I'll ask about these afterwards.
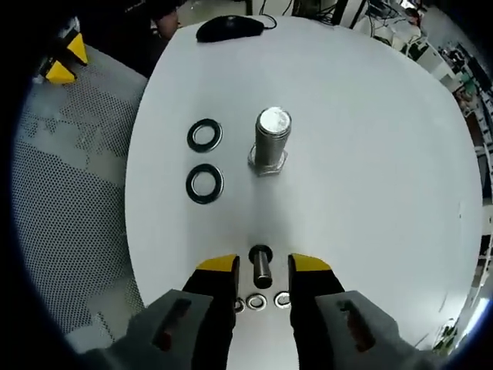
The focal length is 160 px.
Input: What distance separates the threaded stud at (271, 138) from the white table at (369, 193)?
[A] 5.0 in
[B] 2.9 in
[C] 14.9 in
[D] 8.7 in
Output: A
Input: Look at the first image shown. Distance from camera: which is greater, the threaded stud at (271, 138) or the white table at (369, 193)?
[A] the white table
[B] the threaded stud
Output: A
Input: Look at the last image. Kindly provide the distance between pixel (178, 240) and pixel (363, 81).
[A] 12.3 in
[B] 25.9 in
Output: A
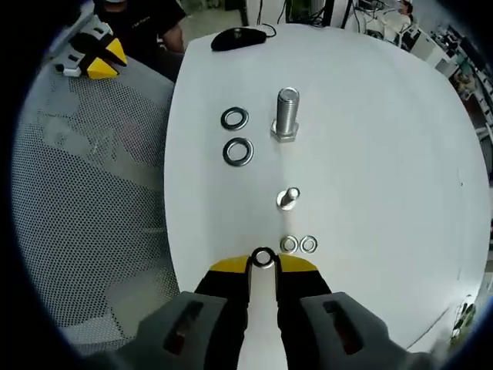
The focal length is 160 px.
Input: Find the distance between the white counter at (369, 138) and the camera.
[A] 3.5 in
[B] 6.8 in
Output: B
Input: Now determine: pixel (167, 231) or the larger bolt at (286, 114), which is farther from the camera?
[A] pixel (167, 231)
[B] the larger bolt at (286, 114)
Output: A
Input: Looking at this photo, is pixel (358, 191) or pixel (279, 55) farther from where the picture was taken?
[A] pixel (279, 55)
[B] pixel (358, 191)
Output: A
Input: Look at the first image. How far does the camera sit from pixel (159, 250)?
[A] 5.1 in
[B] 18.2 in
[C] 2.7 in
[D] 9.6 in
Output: A
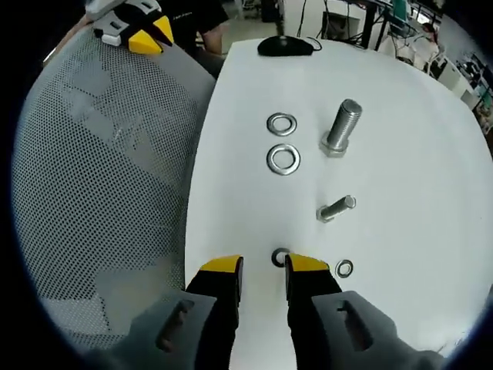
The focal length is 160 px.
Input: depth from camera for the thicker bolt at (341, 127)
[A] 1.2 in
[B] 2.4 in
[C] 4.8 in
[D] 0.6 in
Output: C
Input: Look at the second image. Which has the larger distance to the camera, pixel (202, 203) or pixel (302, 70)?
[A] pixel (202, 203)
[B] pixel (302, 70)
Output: B
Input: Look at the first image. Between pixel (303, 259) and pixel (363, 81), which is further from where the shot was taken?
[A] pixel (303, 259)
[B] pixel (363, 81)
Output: B
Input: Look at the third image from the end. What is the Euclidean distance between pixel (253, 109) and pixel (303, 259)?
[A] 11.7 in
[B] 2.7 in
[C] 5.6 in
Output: C
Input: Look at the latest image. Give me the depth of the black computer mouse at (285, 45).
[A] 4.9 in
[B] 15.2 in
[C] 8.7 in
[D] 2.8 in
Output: C
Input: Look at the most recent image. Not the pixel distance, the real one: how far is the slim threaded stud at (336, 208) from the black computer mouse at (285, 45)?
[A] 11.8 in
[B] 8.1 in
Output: A
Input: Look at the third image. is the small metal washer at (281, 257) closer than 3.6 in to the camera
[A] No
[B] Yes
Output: A
